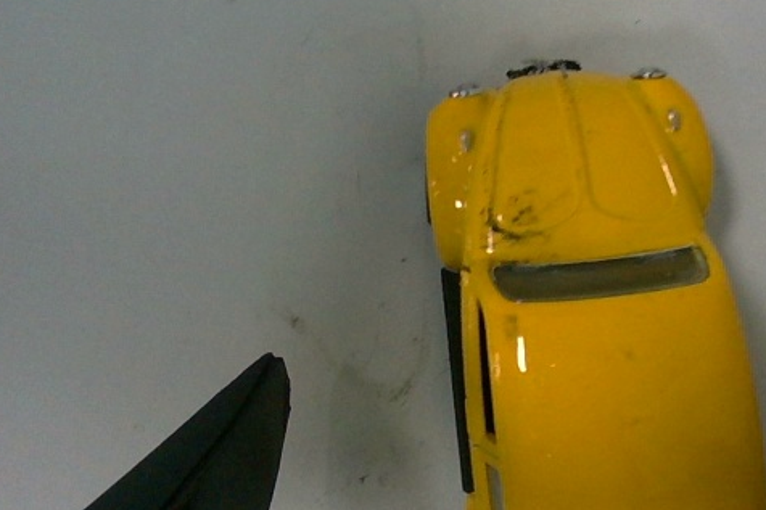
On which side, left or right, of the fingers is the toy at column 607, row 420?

Looks like right.

